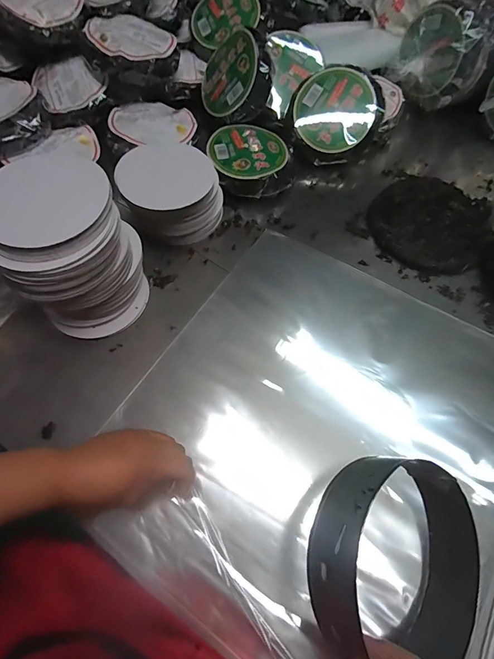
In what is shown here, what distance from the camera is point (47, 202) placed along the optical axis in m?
0.506

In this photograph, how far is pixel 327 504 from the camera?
307mm

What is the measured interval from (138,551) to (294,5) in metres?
0.979

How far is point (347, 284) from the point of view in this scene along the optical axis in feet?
1.807

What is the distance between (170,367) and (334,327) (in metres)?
0.239

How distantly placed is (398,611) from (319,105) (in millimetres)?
730

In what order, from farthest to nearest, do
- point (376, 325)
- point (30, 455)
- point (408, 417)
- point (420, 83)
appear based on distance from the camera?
point (420, 83) > point (376, 325) > point (408, 417) > point (30, 455)

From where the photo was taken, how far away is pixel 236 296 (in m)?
0.531

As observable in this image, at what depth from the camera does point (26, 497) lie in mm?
302

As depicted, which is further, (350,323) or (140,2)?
(140,2)

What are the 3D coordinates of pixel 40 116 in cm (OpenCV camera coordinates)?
(-32.6, -33.6, 56.8)

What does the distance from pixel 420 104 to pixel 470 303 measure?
1.504 feet

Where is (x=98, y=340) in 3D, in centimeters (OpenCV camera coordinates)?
(-20.4, 1.5, 49.4)

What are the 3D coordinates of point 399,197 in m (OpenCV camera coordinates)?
(0.262, -0.227, 0.619)

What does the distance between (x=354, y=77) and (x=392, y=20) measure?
0.957 feet

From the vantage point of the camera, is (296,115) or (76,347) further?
(296,115)

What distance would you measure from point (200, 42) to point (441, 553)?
3.037ft

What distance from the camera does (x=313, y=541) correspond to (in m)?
0.299

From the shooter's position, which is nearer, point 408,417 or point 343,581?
point 343,581

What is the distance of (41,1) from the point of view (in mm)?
577

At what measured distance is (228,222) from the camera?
0.604m

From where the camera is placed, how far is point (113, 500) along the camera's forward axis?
339 millimetres

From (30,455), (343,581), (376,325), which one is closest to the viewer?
(343,581)
